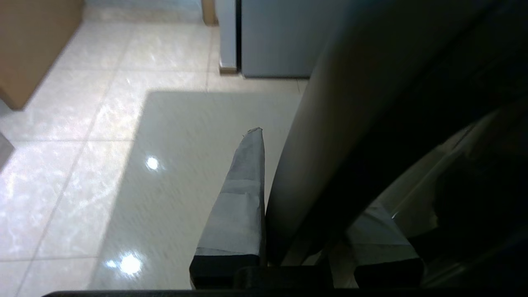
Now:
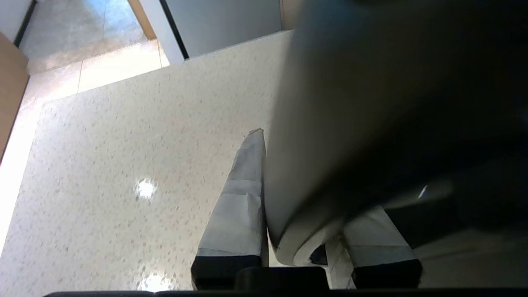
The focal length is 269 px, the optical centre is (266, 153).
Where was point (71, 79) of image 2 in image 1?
[122, 38]
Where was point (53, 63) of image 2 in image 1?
[108, 16]
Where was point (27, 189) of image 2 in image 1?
[132, 181]
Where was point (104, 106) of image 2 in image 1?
[210, 118]
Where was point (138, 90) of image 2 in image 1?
[244, 113]
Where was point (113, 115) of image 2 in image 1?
[218, 131]
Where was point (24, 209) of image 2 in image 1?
[129, 201]
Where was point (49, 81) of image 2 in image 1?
[100, 33]
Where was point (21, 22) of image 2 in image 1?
out of view
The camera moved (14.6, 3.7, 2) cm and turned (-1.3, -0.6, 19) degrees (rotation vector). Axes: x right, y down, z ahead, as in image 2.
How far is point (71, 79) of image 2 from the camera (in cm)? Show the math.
Match in image 1: (122, 38)
Lens distortion: small
With the camera's turn undone = (122, 38) rotated by (1.3, 0.6, -19) degrees = (94, 85)
Parallax in x = 94 - 71 = 23 px
Pixels from centre = 94 - 266 = -172 px
Depth = (focal length * move right - pixels from centre * move ahead) / parallax = (269 * 14.6 - (-172) * 2) / 23 = (3927.4 - (-344)) / 23 = 4271.4 / 23 = 185.7 cm
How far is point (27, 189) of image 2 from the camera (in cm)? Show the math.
Match in image 1: (132, 181)
Lens distortion: small
With the camera's turn undone = (132, 181) rotated by (1.3, 0.6, -19) degrees = (151, 216)
Parallax in x = 151 - 27 = 124 px
Pixels from centre = 151 - 266 = -115 px
Depth = (focal length * move right - pixels from centre * move ahead) / parallax = (269 * 14.6 - (-115) * 2) / 124 = (3927.4 - (-230)) / 124 = 4157.4 / 124 = 33.5 cm
